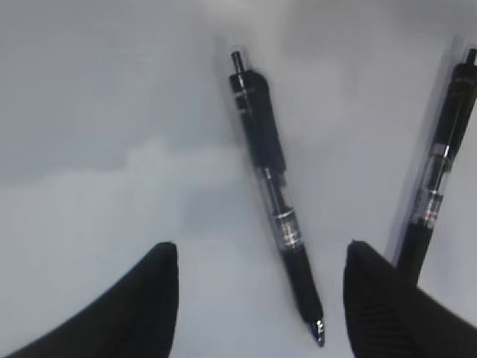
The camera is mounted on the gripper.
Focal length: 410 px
Give the two-axis move, ignoring depth, that centers the gripper on the black pen at 248,83.
1. 0.6 centimeters to the left, then 4.1 centimeters up 2. 0.6 centimeters to the left, then 4.1 centimeters down
1. 0.6 centimeters to the left, then 4.1 centimeters up

I need the approach-axis distance from the fingertips to the black pen at 248,83.
1. 14.5 centimeters 2. 27.0 centimeters 3. 7.8 centimeters 4. 4.2 centimeters
3. 7.8 centimeters

